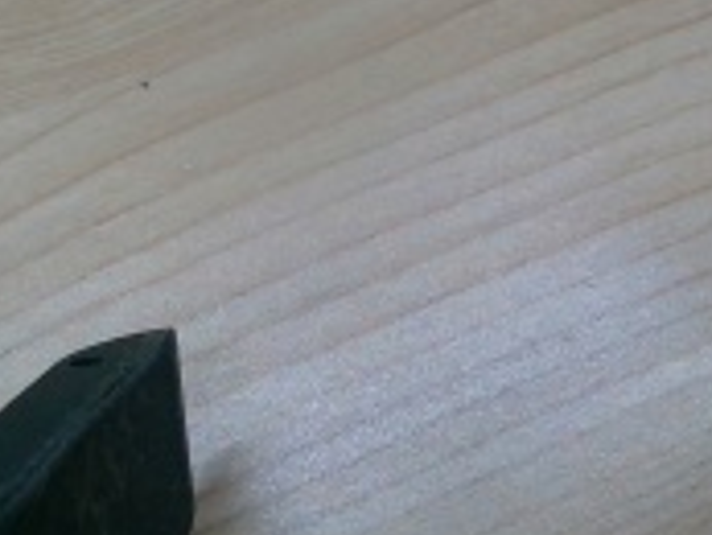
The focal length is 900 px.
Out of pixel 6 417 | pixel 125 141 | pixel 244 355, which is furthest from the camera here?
pixel 125 141

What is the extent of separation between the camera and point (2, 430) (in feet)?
0.224

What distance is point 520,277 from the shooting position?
11.6 cm

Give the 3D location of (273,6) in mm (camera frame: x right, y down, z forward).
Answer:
(-13, -41, 147)

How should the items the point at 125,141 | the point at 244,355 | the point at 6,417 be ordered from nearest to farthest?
the point at 6,417 < the point at 244,355 < the point at 125,141

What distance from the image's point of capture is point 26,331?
11.8 centimetres

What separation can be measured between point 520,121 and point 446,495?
0.057 meters

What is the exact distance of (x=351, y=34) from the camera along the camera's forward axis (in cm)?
14.3

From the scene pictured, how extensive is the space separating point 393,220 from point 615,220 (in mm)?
30

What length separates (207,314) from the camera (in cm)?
11.7

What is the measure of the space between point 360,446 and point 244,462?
0.014 m

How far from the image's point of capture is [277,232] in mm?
123

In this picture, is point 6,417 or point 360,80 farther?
point 360,80

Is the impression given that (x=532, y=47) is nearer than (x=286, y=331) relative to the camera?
No

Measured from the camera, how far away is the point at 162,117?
13.6 centimetres

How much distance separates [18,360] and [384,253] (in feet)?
0.158

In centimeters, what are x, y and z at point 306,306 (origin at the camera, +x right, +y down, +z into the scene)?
(-0.6, 0.5, 11.7)

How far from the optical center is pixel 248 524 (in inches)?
4.01

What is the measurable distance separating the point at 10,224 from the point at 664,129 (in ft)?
0.304

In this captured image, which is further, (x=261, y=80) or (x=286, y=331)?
(x=261, y=80)

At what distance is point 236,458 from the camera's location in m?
0.106

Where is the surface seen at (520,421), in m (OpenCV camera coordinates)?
(0.020, 0.019, 0.105)
